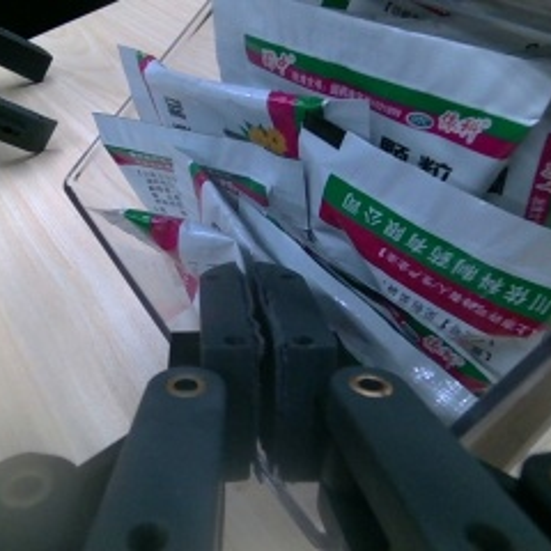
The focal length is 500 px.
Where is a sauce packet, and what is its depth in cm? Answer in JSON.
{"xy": [460, 97], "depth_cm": 8.5}
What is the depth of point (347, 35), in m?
0.09
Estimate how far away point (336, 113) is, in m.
0.10
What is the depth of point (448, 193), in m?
0.09
